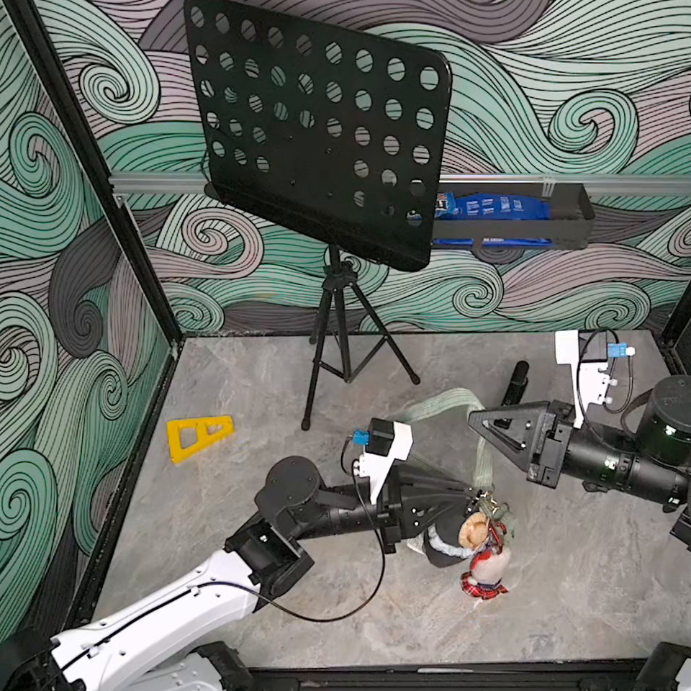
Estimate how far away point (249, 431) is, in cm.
105.5
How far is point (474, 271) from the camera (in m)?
1.16
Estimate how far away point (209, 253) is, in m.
1.11
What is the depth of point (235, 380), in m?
1.16
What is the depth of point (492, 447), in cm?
103.7
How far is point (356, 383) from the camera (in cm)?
114.0
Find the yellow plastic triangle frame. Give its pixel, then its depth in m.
(191, 436), 1.037 m
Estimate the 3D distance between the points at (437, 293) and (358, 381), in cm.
27.2
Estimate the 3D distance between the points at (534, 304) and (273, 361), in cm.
61.7
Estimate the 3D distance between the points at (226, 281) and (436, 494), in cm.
78.6
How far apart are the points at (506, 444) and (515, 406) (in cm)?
4.0
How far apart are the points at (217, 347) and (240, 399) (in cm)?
18.0
